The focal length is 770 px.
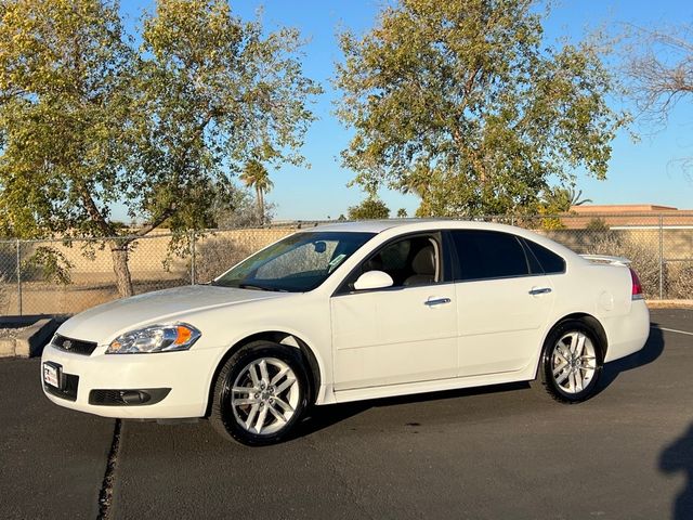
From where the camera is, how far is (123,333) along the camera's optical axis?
5371 mm

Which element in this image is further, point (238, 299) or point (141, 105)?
point (141, 105)

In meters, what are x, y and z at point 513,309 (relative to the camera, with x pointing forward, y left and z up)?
(6.62, -1.43, -0.42)

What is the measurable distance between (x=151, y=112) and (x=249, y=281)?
9.46 meters

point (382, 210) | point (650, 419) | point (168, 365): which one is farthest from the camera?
point (382, 210)

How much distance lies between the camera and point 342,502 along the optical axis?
455 centimetres

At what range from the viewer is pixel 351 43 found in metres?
16.8

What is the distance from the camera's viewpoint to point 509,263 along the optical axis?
22.4 ft

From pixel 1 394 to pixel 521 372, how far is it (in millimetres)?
4885

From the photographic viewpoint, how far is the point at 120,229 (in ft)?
55.6

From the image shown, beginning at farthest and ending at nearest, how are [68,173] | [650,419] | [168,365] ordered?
[68,173]
[650,419]
[168,365]

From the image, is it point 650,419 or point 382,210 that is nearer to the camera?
point 650,419

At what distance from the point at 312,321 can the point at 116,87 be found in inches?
449

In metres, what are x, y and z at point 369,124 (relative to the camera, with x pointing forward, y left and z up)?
(16.50, -0.50, 2.90)

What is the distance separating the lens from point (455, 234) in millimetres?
6699

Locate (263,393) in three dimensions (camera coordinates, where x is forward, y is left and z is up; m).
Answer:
(5.55, 0.59, -0.96)

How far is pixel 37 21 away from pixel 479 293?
39.3 feet

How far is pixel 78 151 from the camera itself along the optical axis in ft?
48.2

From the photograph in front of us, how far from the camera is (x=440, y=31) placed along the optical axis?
16422 mm

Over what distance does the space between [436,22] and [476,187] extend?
358 centimetres

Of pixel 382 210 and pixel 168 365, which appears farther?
pixel 382 210

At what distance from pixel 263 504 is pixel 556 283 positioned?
11.8 feet

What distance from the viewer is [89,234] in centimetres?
1620
